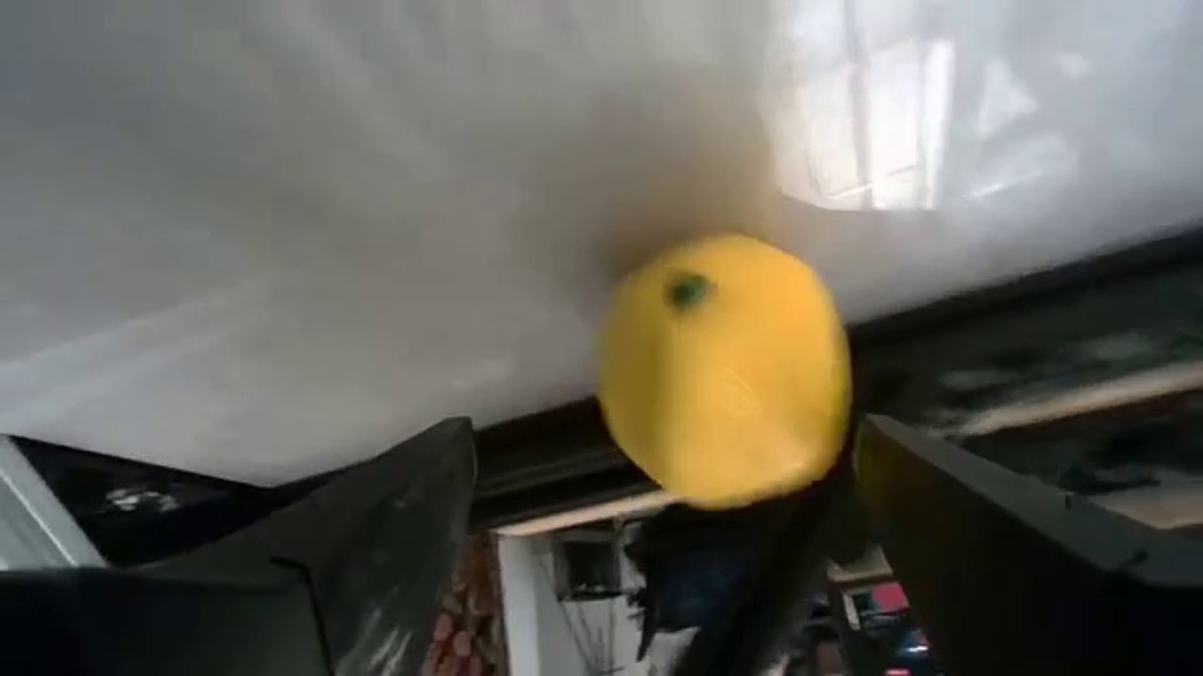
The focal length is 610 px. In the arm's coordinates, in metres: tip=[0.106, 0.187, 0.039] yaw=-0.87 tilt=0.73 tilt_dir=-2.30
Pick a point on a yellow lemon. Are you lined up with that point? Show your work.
Yellow lemon: at (726, 367)
Spot straight below the gripper: (625, 215)
Gap right in the picture: about 0.013 m
Gap up in the picture: about 0.005 m (as if seen from straight overhead; perspective puts the point's pixel below the landing spot)
Picture right, in the arm's axes = (cos(yaw), sin(yaw)) = (cos(-0.87), sin(-0.87)) = (0.645, -0.764)
Picture up, in the arm's axes = (-sin(yaw), cos(yaw)) = (0.764, 0.645)
Move = gap right * picture right + gap up * picture up = 0.013 * (0.645, -0.764) + 0.005 * (0.764, 0.645) = (0.012, -0.007) m
Goal = tip + move = (0.106, 0.187) + (0.012, -0.007) = (0.118, 0.180) m
Length of the move = sqrt(0.012^2 + (-0.007)^2) = 0.014 m
Lined up (within 0.02 m)? 0.014 < 0.02, so yes
